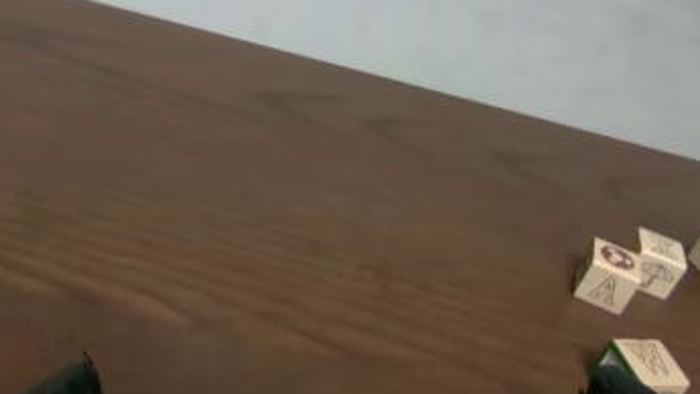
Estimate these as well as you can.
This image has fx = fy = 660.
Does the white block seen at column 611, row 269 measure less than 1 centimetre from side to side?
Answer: no
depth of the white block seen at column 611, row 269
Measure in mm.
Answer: 393 millimetres
